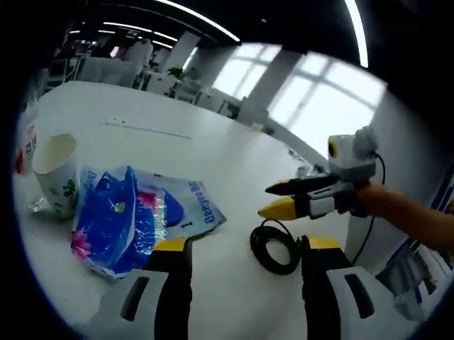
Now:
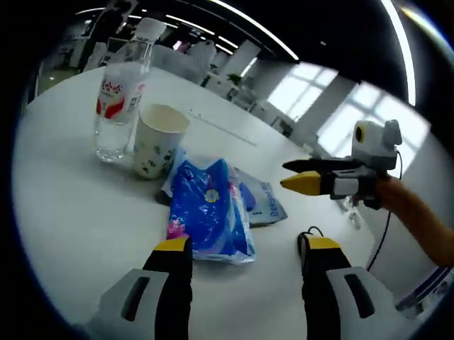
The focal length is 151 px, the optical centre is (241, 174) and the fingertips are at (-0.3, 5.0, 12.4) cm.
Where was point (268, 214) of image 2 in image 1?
[201, 221]
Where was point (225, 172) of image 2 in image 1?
[133, 182]
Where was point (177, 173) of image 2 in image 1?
[85, 202]
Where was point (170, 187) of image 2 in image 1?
[78, 221]
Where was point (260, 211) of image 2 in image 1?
[191, 221]
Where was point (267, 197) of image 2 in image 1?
[198, 200]
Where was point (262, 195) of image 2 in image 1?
[192, 200]
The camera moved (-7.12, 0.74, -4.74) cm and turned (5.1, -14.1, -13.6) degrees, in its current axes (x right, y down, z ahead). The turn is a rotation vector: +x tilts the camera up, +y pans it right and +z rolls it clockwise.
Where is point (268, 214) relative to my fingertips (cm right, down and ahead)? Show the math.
In image 1: (201, 221)
Lens distortion: too large to triangulate
Depth by eye ≈ 26.1 cm
Right of the camera ≈ 4.9 cm
Down from the camera ≈ 7.2 cm
Offset = (right, down, depth) − fingertips = (4.9, 7.2, 26.1) − (-0.3, 5.0, 12.4) = (5.2, 2.2, 13.7) cm
Between the fingers? no
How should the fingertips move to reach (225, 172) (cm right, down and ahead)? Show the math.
In image 1: (133, 182)
Lens distortion: too large to triangulate
Depth by eye ≈ 20.8 cm
Right of the camera = (x − centre x) × depth ÷ focal length = (225 − 241) × 20.8 ÷ 151 = -2.2 cm
Down from the camera = (y − centre y) × depth ÷ focal length = (172 − 174) × 20.8 ÷ 151 = -0.3 cm
Offset = (right, down, depth) − fingertips = (-2.2, -0.3, 20.8) − (-0.3, 5.0, 12.4) = (-1.9, -5.3, 8.4) cm
Between the fingers? no
